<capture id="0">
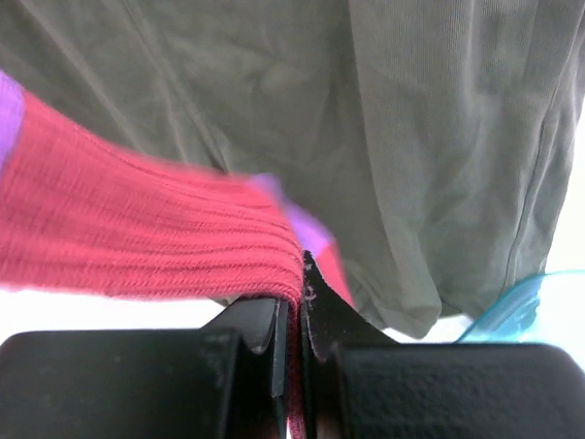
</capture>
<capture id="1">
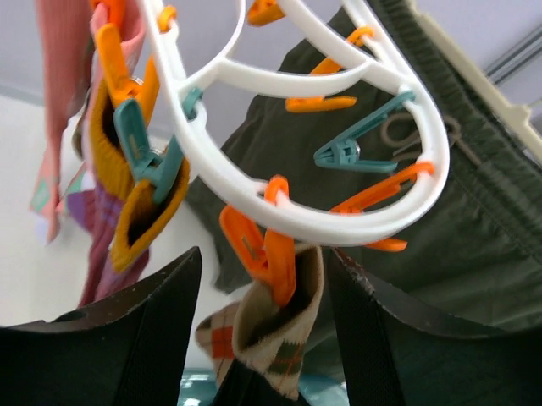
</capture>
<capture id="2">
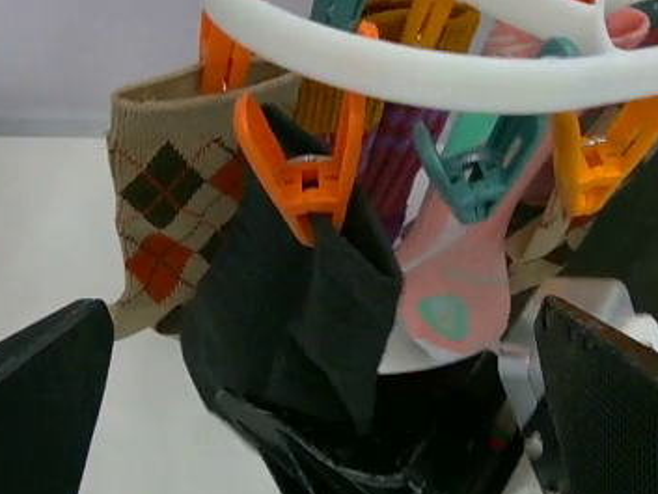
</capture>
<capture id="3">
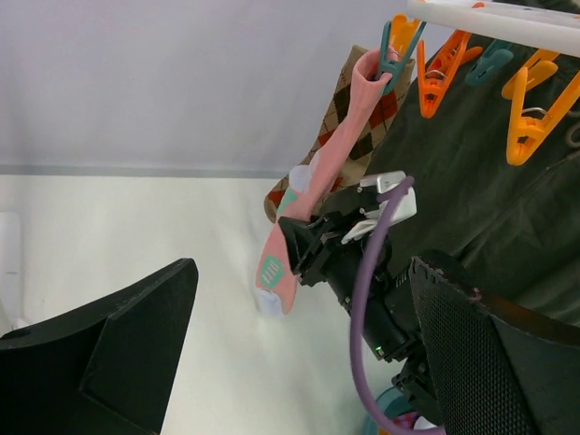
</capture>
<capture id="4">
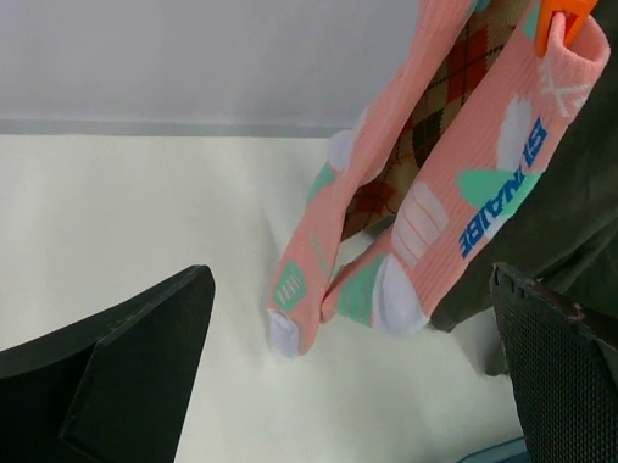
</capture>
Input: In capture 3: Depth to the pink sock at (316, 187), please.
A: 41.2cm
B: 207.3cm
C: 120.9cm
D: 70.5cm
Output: A
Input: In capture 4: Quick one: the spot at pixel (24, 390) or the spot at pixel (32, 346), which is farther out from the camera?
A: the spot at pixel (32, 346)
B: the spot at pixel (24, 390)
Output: A
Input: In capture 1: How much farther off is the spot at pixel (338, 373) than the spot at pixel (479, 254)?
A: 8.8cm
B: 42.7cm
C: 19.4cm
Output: C
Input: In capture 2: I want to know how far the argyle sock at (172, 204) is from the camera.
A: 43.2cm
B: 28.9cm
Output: B
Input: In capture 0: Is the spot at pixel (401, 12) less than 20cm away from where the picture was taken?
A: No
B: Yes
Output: B
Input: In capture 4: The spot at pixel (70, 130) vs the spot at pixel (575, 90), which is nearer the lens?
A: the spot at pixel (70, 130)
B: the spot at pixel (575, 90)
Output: B
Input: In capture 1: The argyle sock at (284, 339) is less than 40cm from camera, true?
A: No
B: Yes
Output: B
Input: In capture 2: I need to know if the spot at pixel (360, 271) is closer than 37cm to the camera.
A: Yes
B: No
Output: A
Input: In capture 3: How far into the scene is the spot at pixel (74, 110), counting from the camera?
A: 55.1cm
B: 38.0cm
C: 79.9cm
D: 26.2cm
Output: A
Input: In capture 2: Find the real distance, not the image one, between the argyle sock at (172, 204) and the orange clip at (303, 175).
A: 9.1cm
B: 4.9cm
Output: A
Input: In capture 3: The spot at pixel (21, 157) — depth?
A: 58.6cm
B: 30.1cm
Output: A
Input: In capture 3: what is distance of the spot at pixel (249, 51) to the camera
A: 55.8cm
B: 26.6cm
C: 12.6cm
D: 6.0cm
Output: A
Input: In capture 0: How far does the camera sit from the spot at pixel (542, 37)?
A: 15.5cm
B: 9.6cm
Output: A
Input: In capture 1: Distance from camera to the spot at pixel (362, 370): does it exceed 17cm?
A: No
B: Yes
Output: A
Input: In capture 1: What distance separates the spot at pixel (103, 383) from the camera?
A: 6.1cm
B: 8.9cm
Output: A
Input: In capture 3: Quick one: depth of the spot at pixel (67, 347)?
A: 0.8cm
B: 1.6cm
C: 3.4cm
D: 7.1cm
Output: D
